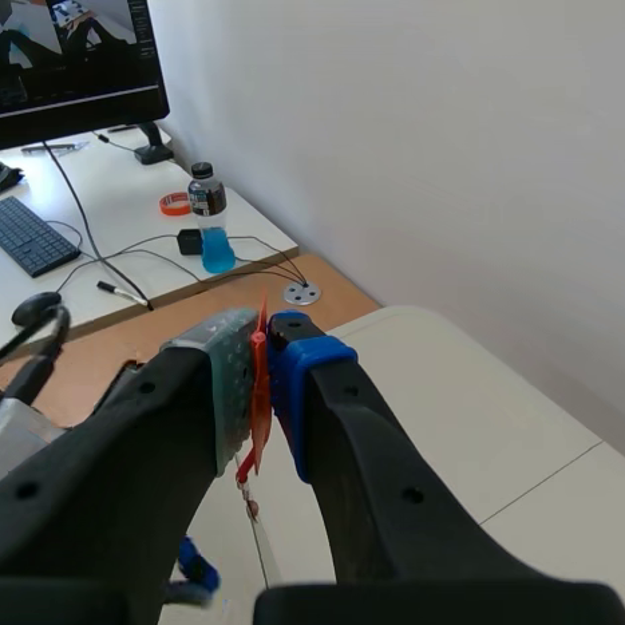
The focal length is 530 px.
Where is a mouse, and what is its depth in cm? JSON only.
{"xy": [30, 311], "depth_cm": 97.0}
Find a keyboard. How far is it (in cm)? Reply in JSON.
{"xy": [20, 233], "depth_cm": 120.9}
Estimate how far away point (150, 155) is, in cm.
152.3
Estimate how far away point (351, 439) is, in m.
0.077
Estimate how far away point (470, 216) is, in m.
0.713
